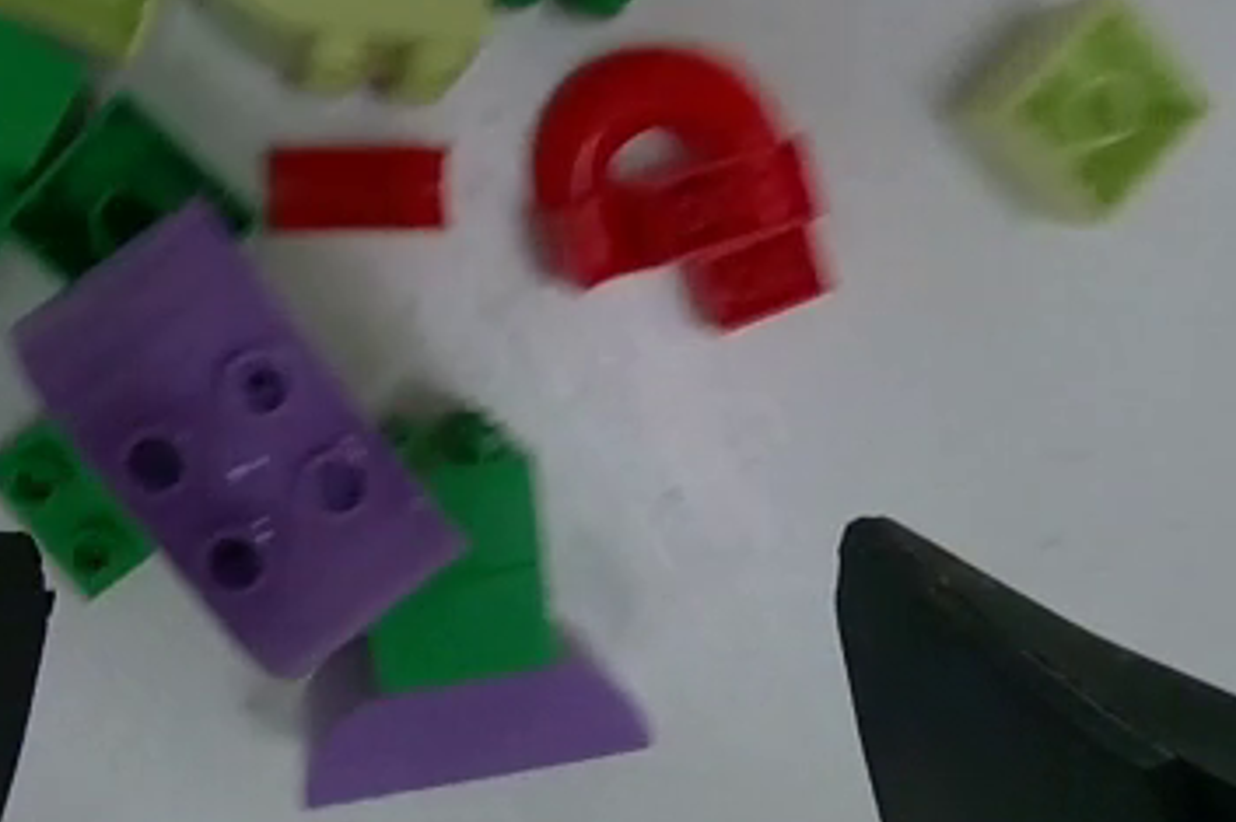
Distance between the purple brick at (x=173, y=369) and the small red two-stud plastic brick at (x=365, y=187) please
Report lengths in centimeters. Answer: 7.4
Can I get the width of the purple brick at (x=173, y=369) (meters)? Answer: 0.031
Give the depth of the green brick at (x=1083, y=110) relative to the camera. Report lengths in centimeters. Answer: 26.3
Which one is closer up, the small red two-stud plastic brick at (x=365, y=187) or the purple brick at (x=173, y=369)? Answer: purple brick
